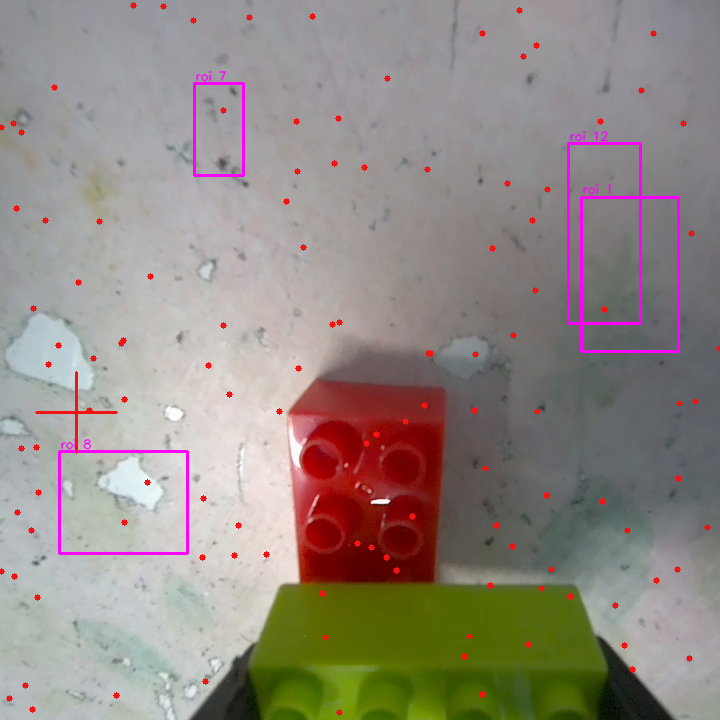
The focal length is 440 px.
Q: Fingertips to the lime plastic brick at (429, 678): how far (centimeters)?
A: 2.9 centimeters, roughly.
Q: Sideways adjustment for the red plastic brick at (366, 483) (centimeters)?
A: It's 1.0 centimeters to the left.
